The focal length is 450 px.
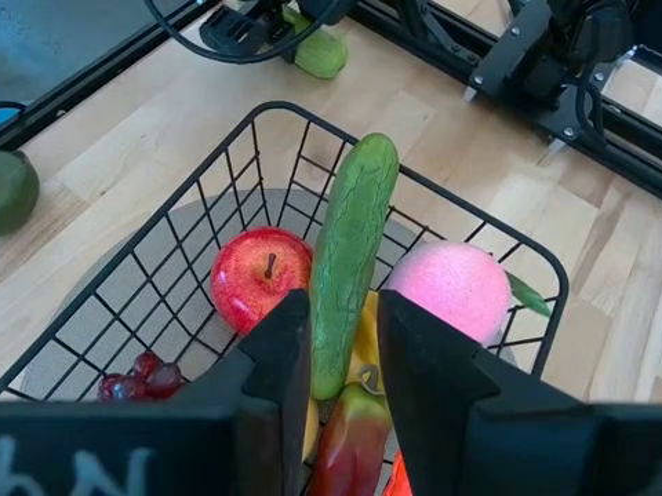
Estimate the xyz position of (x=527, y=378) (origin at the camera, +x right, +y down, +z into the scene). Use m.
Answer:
(0.030, 0.020, 0.071)

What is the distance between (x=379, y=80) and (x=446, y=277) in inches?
12.45

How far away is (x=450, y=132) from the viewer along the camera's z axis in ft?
1.596

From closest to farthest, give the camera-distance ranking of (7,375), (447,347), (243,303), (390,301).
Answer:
(447,347)
(390,301)
(7,375)
(243,303)

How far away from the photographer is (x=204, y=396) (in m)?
0.060

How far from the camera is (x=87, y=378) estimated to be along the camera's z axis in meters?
0.305

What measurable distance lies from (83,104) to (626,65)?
65.0 cm

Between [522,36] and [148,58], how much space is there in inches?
16.71

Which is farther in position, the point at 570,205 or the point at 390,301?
the point at 570,205

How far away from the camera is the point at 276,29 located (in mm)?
434

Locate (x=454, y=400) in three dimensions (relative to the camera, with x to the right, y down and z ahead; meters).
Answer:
(0.018, 0.022, 0.067)

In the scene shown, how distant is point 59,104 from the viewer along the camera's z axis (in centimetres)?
41.0

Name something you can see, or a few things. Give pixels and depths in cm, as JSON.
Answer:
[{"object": "smooth green cucumber", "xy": [350, 248], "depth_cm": 26.7}, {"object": "red apple", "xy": [264, 277], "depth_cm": 29.3}]

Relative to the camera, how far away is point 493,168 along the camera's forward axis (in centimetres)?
47.4

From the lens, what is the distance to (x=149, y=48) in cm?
46.9

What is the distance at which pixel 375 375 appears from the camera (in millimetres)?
279

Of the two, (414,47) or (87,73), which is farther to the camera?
(414,47)

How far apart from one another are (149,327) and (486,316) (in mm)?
241
